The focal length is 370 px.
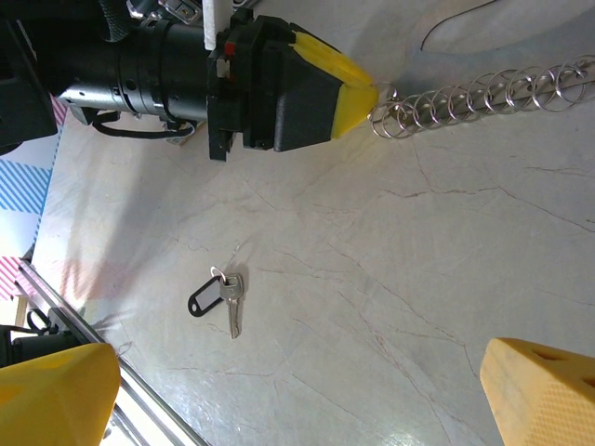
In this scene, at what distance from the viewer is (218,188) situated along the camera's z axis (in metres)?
0.344

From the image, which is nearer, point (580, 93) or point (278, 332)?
point (580, 93)

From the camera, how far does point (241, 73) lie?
0.629 feet

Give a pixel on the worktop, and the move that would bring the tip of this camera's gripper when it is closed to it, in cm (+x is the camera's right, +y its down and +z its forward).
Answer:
(418,279), offset (7.2, -0.3, 12.2)

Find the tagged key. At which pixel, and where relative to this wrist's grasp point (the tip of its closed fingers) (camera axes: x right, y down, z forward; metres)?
[230, 299], offset (-0.055, 0.029, 0.216)

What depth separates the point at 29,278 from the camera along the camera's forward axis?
0.641 m

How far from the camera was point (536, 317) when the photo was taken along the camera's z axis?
0.577 ft

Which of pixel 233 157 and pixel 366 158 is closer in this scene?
pixel 366 158

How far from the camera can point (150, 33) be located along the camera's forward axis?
7.74 inches

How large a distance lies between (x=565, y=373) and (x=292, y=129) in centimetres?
17.8

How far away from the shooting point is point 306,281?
26.5 centimetres

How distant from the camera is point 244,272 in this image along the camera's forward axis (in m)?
0.306

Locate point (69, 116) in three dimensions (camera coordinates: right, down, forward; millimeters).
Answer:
(-388, -187, 627)

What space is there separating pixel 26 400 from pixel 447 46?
10.05 inches

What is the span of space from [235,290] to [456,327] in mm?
175

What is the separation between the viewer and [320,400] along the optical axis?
0.800ft

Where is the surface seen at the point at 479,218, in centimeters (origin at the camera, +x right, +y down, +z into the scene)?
(10.2, -0.3, 19.8)

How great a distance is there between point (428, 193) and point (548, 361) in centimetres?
15.3
